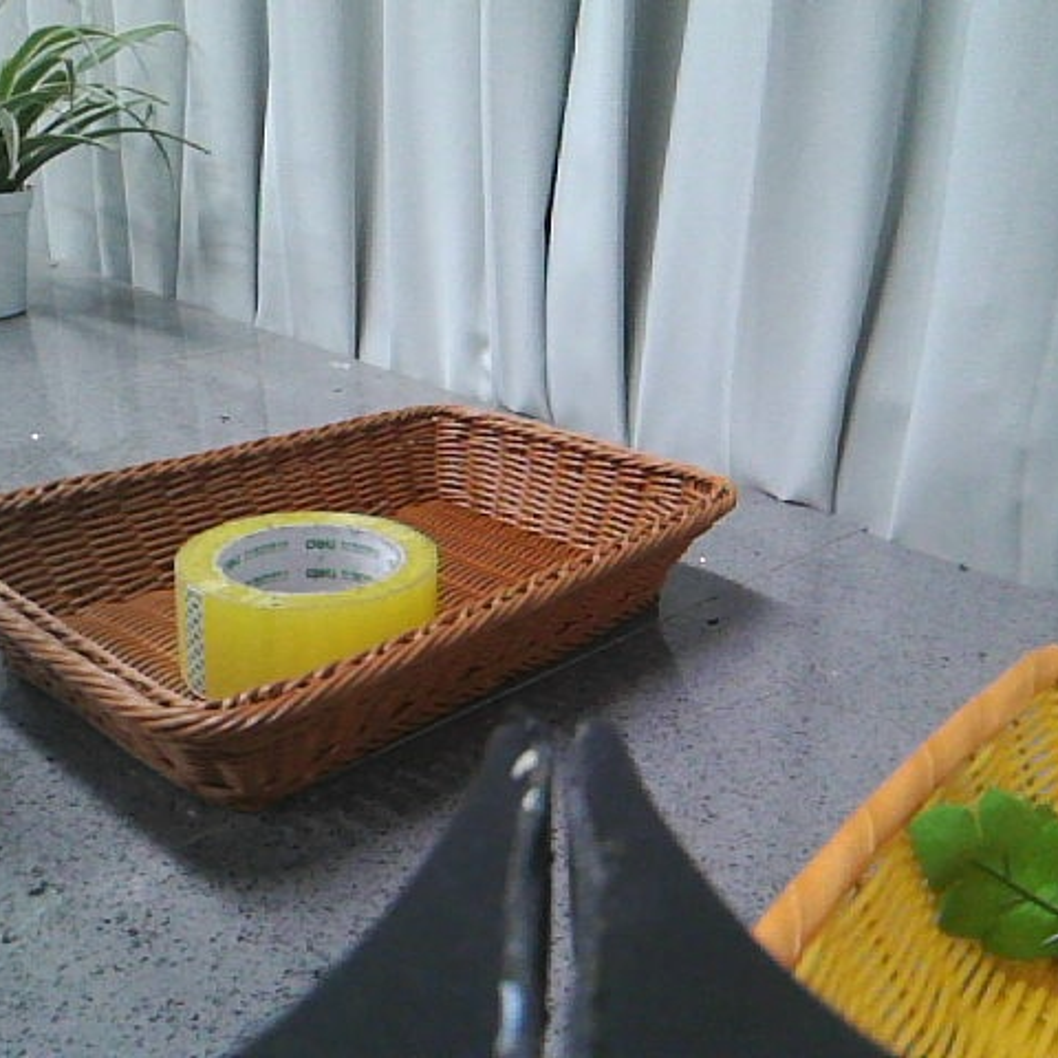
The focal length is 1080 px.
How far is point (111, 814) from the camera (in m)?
0.39
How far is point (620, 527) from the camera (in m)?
0.60
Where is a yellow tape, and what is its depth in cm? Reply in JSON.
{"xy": [311, 574], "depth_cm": 50.2}
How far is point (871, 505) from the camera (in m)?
0.71
